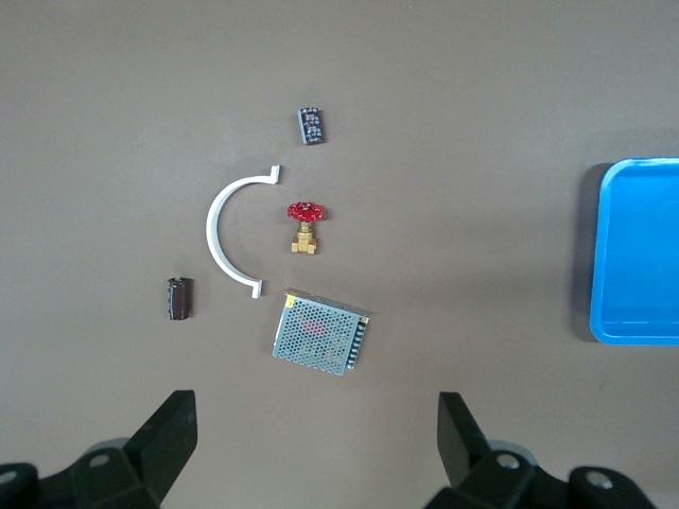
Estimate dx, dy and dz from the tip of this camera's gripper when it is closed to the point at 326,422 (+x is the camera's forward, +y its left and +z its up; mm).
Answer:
(502, 17, -204)

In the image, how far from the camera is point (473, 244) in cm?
60.8

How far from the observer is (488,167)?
1.933 feet

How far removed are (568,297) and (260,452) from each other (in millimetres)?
548

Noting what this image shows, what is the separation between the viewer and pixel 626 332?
23.28 inches

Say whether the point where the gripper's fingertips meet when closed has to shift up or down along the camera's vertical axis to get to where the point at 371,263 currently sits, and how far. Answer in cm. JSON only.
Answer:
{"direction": "up", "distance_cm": 5.5}

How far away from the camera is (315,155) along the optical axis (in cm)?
60.0

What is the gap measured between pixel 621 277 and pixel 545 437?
0.276m

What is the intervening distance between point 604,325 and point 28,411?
938mm

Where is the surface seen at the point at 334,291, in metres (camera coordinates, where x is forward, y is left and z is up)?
(0.631, 0.012, -0.049)

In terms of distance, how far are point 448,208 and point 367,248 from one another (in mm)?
132

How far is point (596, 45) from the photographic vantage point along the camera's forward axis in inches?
21.87

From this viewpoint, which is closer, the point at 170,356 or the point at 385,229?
the point at 385,229

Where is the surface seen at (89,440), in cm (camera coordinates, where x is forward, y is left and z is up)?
(69.6, 43.3, -31.1)

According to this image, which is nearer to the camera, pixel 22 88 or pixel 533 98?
pixel 533 98

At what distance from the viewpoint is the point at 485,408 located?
2.124ft

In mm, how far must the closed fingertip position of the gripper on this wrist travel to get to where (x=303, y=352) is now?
466

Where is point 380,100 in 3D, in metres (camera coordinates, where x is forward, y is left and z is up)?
(0.583, -0.053, 0.226)

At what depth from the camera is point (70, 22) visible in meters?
0.590

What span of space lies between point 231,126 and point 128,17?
211mm

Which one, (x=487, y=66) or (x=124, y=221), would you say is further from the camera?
(x=124, y=221)

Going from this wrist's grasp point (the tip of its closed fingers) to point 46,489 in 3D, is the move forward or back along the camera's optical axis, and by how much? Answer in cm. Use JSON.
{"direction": "back", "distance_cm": 6.3}

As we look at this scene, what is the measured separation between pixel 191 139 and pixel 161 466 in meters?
0.566

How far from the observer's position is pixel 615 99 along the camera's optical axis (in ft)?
1.854

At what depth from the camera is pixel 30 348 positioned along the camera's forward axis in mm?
676
